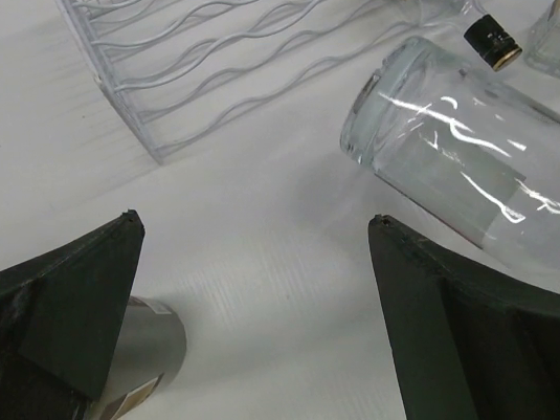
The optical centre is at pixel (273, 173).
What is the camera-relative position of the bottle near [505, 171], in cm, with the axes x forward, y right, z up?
(22.3, 12.7, 0.1)
